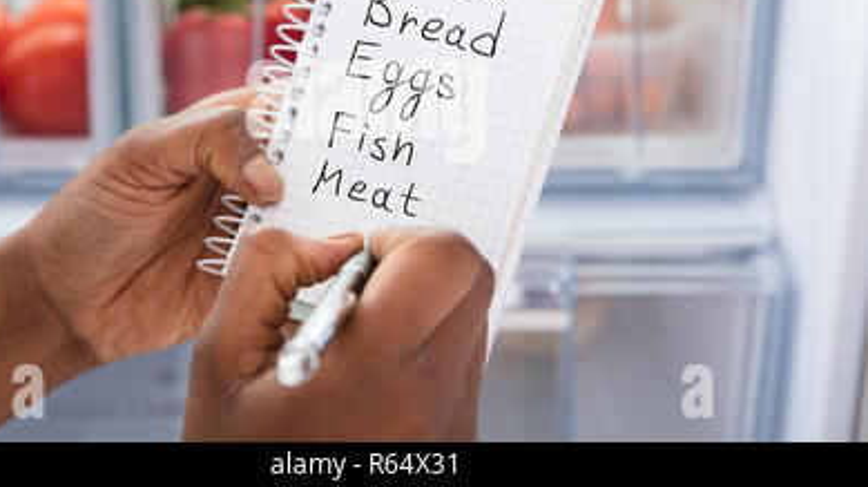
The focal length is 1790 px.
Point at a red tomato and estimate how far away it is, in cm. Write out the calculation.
Position in the image: (45, 81)
Edges: (41, 132), (50, 25)
Apparent span = √((50 − 41)² + (132 − 25)²) = 107 px
Physical span ≈ 6.0 cm
Depth = focal length × physical span / apparent span = 1790 × 6.0 / 107 = 100.4 cm
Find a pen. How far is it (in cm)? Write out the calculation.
Position in the image: (324, 320)
Edges: (284, 385), (369, 242)
Apparent span = √((369 − 284)² + (385 − 242)²) = 166 px
Physical span ≈ 5.1 cm
Depth = focal length × physical span / apparent span = 1790 × 5.1 / 166 = 55.0 cm
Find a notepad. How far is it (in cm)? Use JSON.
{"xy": [427, 77], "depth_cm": 63.8}
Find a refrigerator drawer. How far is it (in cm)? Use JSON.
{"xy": [632, 65], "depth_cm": 101.3}
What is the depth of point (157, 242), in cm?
71.0
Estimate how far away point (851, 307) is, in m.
0.928
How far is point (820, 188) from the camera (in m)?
0.940
